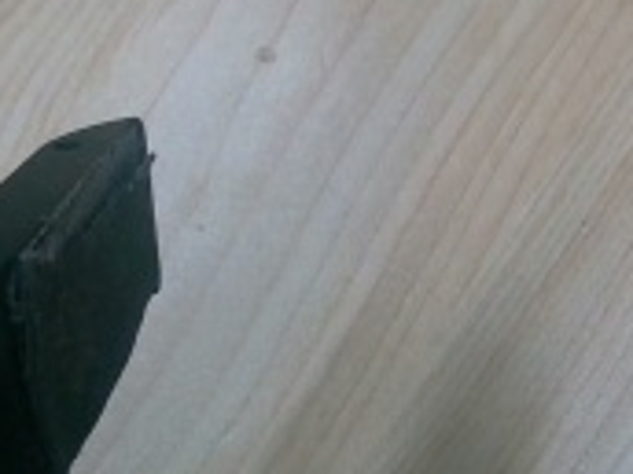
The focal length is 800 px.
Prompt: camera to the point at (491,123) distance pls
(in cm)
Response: 16.0 cm.

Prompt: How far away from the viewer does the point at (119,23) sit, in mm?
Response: 174 mm.

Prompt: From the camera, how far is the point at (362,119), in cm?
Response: 16.2 cm.

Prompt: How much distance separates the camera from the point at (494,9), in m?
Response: 0.171 m.

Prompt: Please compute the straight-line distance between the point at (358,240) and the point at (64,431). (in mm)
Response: 81 mm.

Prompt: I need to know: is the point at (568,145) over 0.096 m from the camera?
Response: Yes.

